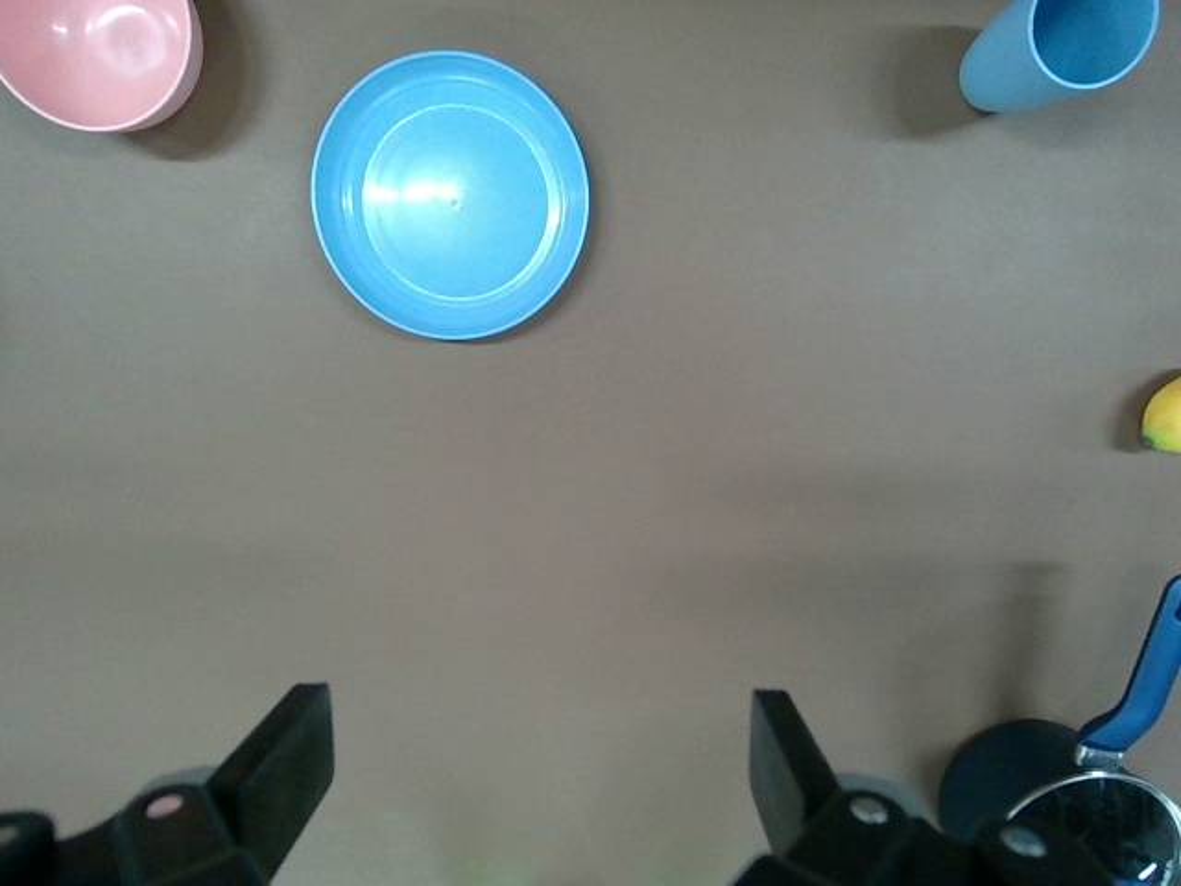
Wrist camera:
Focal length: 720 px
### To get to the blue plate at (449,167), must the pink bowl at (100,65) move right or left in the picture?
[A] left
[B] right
B

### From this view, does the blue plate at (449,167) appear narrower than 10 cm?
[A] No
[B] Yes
A

